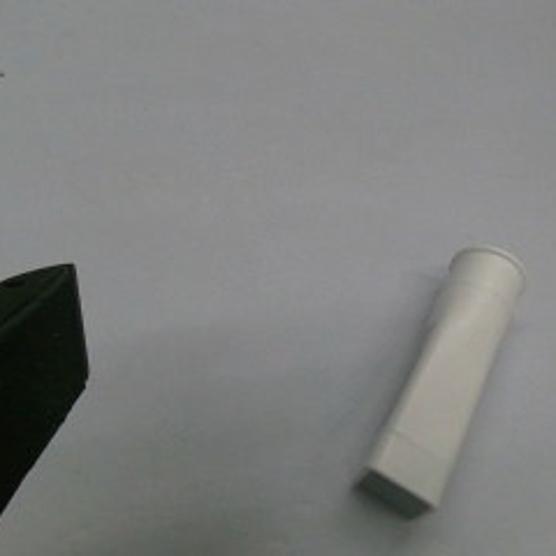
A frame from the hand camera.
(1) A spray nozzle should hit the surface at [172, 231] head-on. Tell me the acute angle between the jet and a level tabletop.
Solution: 90 degrees
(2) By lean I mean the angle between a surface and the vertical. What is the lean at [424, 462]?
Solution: 86 degrees
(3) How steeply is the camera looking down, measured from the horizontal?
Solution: 52 degrees
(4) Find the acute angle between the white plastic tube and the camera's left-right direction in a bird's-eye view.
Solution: 59 degrees
